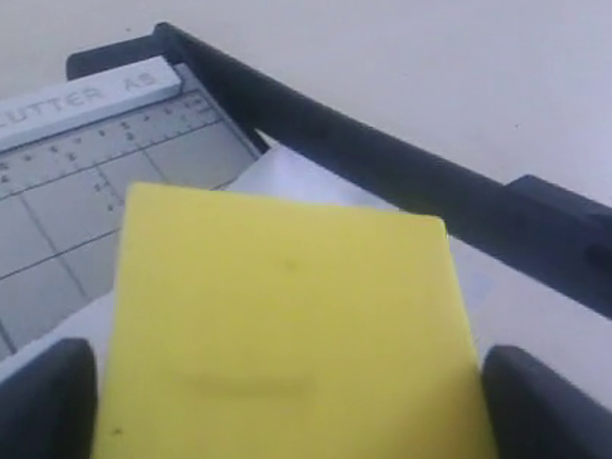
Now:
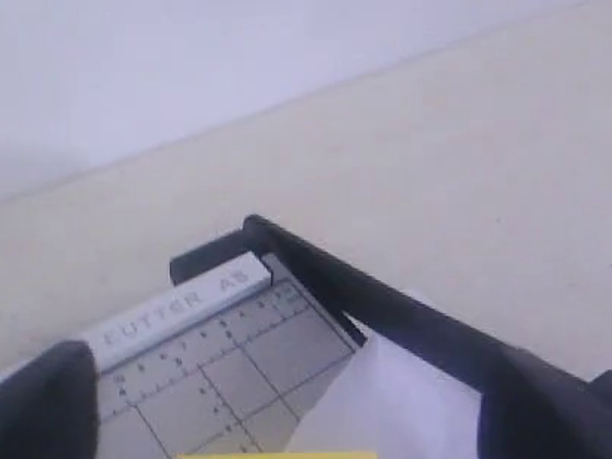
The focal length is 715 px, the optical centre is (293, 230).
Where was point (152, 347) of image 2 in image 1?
[42, 139]
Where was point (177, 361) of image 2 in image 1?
[71, 156]
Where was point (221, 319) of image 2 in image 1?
[122, 121]
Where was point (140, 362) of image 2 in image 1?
[27, 152]
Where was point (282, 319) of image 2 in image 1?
[189, 129]
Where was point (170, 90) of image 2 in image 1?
out of view
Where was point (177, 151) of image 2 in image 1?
out of view
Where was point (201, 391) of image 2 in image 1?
[96, 187]
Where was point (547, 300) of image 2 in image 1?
[455, 156]
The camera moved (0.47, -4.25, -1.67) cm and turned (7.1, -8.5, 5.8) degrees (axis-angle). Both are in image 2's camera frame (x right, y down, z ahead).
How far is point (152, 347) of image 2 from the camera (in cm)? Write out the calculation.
Same point in image 1: (42, 139)
Lens distortion: small
With the camera's turn undone = (42, 139) rotated by (-7.1, 8.5, -5.8) degrees = (154, 249)
Parallax in y = 249 - 347 = -98 px
Pixels from centre = 249 - 230 = 19 px
Depth = (focal length × move down - pixels from centre × move ahead) / parallax = (715 × (-4.25) - 19 × (-1.67)) / (-98) = (-3038.75 - (-31.73)) / (-98) = -3007.02 / (-98) = 30.7 cm
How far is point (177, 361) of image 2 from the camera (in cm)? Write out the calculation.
Same point in image 1: (71, 156)
Lens distortion: small
With the camera's turn undone = (71, 156) rotated by (-7.1, 8.5, -5.8) degrees = (182, 263)
Parallax in y = 263 - 361 = -98 px
Pixels from centre = 263 - 230 = 33 px
Depth = (focal length × move down - pixels from centre × move ahead) / parallax = (715 × (-4.25) - 33 × (-1.67)) / (-98) = (-3038.75 - (-55.11)) / (-98) = -2983.64 / (-98) = 30.4 cm
